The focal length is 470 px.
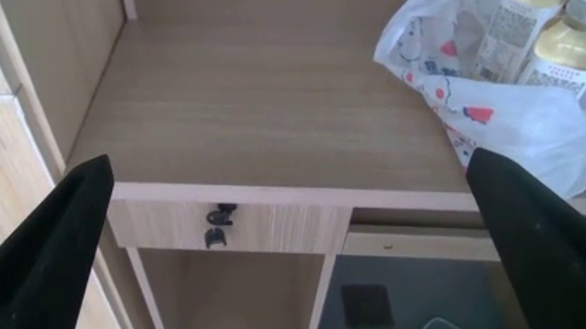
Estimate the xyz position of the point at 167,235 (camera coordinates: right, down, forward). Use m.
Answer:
(-0.149, 0.086, 0.539)

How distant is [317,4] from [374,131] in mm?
277

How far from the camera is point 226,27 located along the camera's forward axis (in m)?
0.66

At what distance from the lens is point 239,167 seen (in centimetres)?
48.7

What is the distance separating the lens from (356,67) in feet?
2.05

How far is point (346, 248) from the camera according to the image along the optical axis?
58.0 centimetres

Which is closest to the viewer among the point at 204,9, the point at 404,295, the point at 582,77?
the point at 582,77

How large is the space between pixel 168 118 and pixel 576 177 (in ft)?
1.41

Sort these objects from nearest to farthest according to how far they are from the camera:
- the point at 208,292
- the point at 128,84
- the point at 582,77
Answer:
the point at 582,77
the point at 128,84
the point at 208,292

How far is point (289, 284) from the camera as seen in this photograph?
3.310 feet

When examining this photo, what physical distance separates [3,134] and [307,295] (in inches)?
22.14

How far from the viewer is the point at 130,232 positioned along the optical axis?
53.3 centimetres

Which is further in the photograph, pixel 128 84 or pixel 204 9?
pixel 204 9

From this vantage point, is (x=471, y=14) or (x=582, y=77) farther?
(x=471, y=14)

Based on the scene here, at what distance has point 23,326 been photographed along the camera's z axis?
73 millimetres

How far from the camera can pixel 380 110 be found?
1.870 ft

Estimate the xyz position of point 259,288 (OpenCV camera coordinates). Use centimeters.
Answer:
(-7.2, 27.0, 99.4)

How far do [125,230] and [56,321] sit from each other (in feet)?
1.53

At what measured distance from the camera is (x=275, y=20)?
685 millimetres

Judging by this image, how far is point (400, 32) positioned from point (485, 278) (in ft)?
2.71

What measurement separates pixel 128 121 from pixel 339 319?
0.75 metres

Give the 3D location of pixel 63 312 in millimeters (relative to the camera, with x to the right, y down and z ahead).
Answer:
(-47, 31, 90)

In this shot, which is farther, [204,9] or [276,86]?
[204,9]
